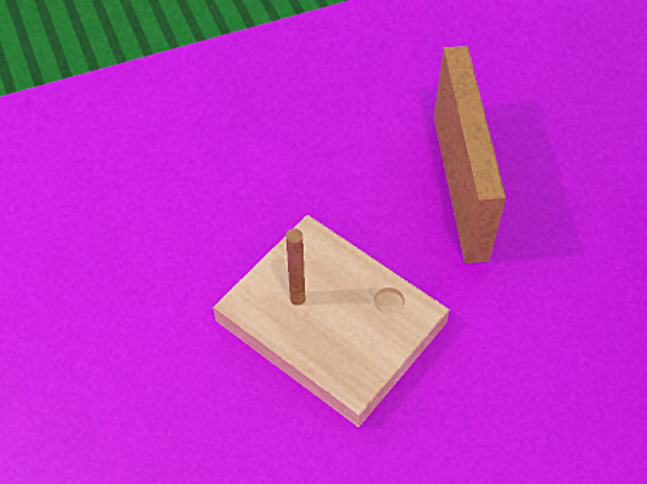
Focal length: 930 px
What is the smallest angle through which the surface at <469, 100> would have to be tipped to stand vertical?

90 degrees

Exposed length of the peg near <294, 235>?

0.04 m

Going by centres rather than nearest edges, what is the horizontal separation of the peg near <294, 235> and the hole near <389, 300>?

0.03 m

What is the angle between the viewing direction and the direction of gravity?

34 degrees

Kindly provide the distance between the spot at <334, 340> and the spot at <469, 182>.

0.08 m

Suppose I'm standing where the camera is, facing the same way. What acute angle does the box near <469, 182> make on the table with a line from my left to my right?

85 degrees

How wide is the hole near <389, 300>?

0.01 m

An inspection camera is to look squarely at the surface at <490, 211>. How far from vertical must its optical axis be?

90 degrees

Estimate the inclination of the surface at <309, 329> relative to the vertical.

90 degrees

